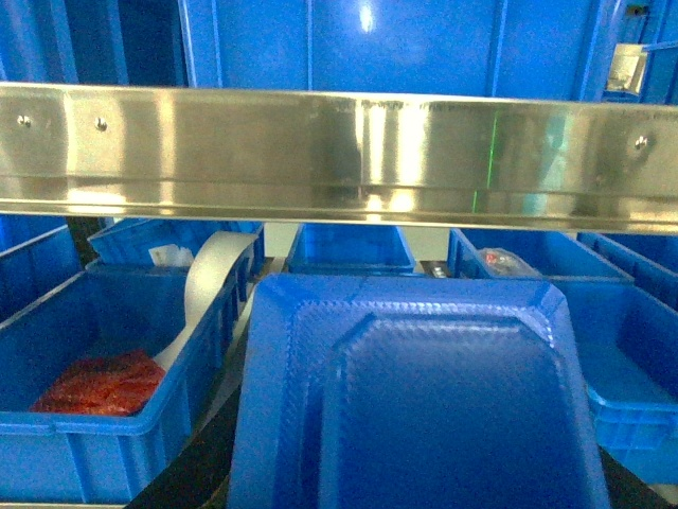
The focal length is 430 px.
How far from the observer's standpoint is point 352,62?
0.995 ft

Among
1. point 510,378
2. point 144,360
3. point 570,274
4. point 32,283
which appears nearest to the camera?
point 510,378

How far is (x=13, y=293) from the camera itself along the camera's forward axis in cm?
98.9

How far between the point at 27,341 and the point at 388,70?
79.4 cm

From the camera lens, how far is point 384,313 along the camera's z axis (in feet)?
0.214

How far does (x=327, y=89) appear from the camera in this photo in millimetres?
310

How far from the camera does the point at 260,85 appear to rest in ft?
1.013

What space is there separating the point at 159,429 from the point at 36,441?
0.138 meters

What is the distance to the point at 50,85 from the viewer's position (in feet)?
0.909

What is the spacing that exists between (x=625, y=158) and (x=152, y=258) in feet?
3.147

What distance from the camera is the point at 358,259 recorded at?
143.1 centimetres

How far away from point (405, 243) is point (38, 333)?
837 millimetres

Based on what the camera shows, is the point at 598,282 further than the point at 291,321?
Yes

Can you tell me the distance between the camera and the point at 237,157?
1.021 feet

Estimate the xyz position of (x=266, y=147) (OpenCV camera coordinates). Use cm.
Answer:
(-5.9, -8.5, 30.9)

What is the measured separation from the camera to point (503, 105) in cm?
30.2

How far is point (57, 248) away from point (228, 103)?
108.5cm

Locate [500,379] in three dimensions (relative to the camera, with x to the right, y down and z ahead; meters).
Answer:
(0.022, 0.016, 0.062)

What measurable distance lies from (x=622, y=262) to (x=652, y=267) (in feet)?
0.416

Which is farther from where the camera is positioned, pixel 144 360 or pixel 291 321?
pixel 144 360

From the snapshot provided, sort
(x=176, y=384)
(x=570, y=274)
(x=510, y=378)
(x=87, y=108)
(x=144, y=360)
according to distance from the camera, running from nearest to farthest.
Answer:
(x=510, y=378) → (x=87, y=108) → (x=176, y=384) → (x=144, y=360) → (x=570, y=274)

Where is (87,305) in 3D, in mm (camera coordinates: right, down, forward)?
(-569, 87, 928)

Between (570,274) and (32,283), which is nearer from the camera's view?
(32,283)
